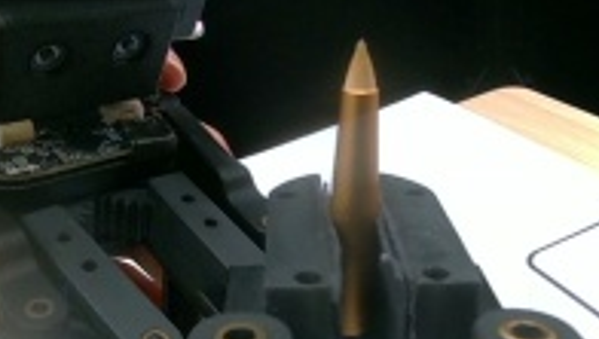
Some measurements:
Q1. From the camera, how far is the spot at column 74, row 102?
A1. about 6.2 in

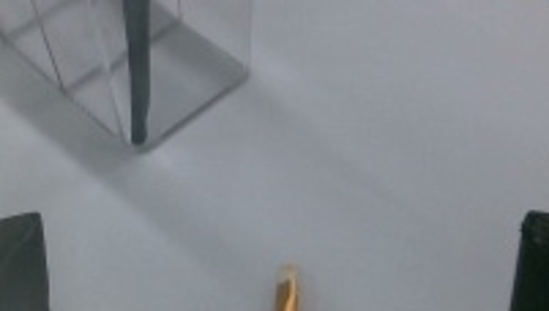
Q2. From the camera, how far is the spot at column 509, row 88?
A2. about 9.1 in

